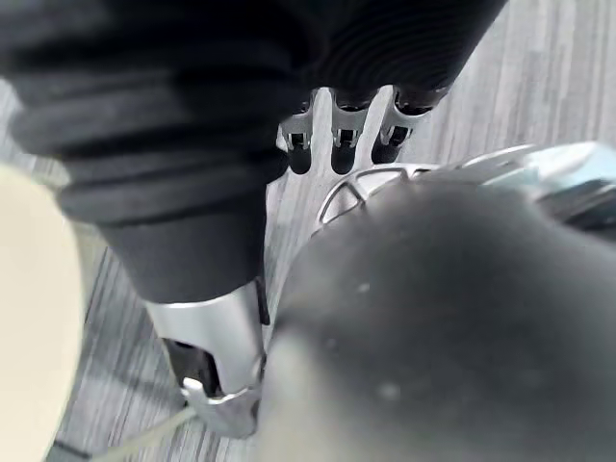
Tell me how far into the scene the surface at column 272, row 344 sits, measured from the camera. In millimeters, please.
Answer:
I'd estimate 89 mm.
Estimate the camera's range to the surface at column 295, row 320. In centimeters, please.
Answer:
Looks like 8.6 cm.
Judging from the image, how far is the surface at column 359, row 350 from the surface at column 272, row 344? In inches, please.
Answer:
Estimated: 1.1 in.
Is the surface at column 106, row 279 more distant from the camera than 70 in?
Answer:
No
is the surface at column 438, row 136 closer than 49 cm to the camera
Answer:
No
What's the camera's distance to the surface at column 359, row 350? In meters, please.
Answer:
The camera is 0.075 m from the surface at column 359, row 350.
